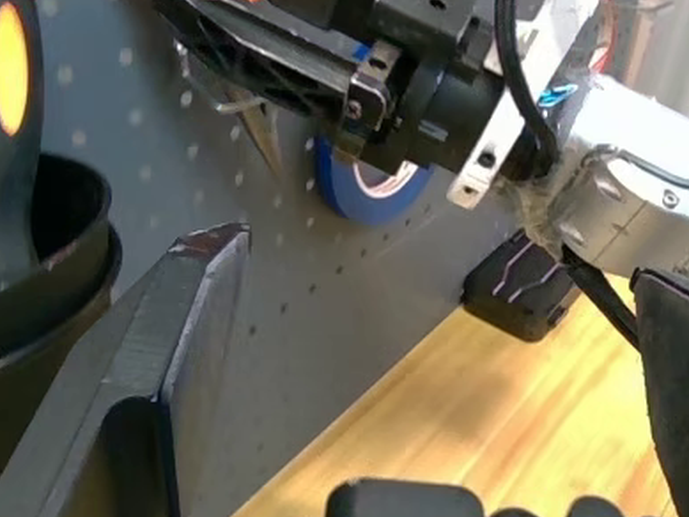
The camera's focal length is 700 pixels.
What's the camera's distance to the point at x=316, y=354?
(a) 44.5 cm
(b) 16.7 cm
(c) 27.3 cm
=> (a)
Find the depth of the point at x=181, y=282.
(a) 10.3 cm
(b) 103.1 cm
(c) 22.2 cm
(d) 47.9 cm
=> (a)
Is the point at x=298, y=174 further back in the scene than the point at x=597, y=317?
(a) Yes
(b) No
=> (b)
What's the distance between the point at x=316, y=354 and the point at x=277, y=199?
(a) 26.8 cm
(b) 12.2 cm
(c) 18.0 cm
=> (b)
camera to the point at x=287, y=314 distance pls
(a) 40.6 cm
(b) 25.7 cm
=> (a)
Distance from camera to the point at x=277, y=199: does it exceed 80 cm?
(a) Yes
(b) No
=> (b)
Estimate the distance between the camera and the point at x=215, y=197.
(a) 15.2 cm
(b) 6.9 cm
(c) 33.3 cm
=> (c)
